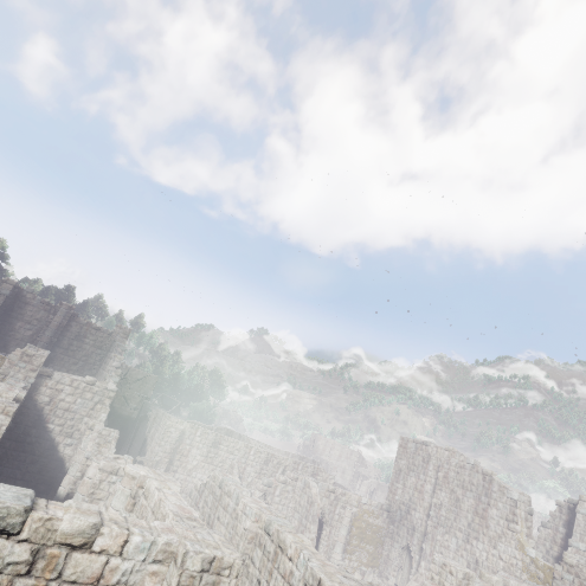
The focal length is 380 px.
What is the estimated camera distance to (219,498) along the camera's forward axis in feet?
52.7

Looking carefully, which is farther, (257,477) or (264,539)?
(257,477)

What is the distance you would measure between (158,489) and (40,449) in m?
17.1

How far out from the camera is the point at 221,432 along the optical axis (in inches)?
1576

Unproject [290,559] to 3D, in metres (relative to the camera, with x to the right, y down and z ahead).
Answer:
(-0.09, 7.54, 10.45)

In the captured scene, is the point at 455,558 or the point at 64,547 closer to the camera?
the point at 64,547

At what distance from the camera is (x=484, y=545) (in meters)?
25.3

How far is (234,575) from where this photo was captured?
7.16 meters

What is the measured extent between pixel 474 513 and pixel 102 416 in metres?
26.4

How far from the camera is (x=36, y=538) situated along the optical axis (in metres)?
5.90

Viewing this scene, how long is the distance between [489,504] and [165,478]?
974 inches

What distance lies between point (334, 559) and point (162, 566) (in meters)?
27.1

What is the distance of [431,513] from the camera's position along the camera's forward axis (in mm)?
29053

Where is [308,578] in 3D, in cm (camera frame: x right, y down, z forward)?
(36, 697, 903)

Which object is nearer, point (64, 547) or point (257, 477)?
point (64, 547)

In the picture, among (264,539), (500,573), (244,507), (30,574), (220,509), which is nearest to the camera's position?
(30,574)

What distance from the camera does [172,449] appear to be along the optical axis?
28090mm

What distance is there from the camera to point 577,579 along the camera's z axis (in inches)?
805

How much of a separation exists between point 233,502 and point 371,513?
21220mm

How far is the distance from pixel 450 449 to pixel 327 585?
25.9 meters

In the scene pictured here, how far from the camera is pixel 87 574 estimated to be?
20.3 feet

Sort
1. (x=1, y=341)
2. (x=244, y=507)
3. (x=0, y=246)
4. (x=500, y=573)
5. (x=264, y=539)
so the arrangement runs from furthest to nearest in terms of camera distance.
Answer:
(x=0, y=246), (x=1, y=341), (x=500, y=573), (x=244, y=507), (x=264, y=539)

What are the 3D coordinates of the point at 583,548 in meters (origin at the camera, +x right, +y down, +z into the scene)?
(20.85, 18.54, 27.44)
